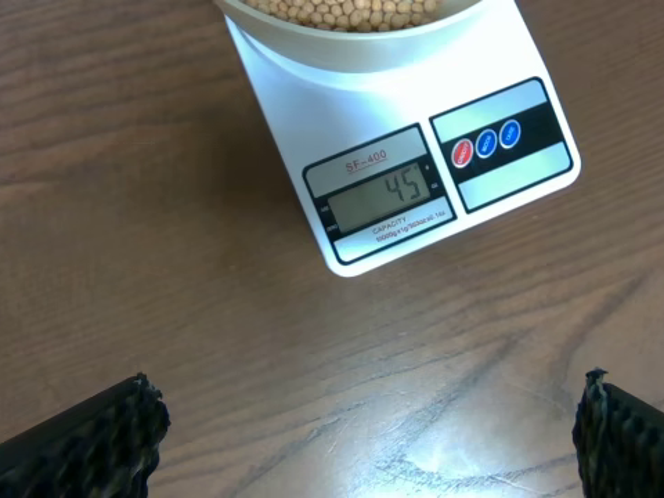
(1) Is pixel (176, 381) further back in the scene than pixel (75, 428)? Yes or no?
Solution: yes
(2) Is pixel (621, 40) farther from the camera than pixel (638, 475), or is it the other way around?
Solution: pixel (621, 40)
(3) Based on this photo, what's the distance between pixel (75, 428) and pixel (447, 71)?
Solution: 0.226 m
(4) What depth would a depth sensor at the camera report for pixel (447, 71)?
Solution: 0.235 m
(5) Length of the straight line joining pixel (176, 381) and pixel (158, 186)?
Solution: 0.106 m
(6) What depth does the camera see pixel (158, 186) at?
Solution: 0.256 m
